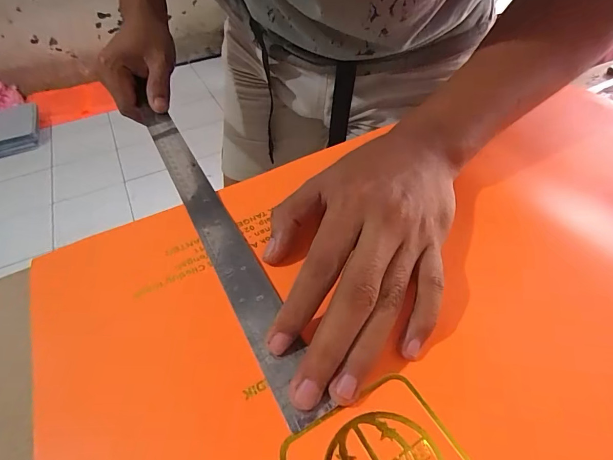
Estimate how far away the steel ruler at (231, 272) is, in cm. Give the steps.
Edges: (165, 113), (311, 421)
True span ≈ 24.2 cm
Span in pixels = √((311 - 165)² + (421 - 113)²) = 341 px
Focal length ≈ 380 px
Distance from the camera = focal length × true span / span in pixels = 380 × 24.2 / 341 = 27.0 cm
